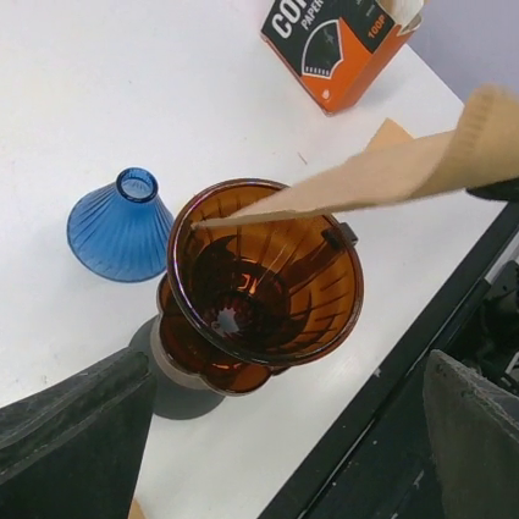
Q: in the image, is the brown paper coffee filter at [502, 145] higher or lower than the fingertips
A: higher
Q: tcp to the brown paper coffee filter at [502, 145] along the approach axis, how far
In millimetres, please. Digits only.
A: 29
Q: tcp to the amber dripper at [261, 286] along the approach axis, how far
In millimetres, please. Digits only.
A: 133
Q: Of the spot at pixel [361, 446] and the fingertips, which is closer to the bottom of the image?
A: the spot at pixel [361, 446]
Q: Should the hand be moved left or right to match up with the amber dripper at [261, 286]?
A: left
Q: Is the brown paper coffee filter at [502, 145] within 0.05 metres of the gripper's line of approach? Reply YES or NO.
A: NO
